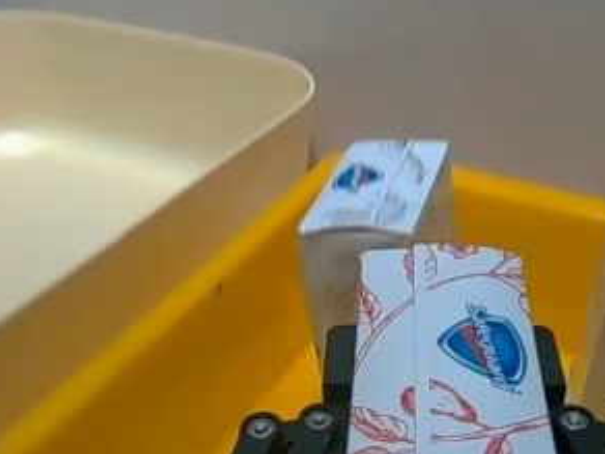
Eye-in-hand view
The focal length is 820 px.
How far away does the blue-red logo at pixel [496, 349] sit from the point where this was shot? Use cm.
Roughly 14.8 centimetres

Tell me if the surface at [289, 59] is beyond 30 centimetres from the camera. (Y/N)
Y

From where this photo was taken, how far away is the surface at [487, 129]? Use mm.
Roughly 383 millimetres

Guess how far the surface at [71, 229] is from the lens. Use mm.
Roughly 434 millimetres

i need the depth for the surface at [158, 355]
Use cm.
Roughly 24.9 centimetres

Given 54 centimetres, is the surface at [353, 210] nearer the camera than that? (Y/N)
Y

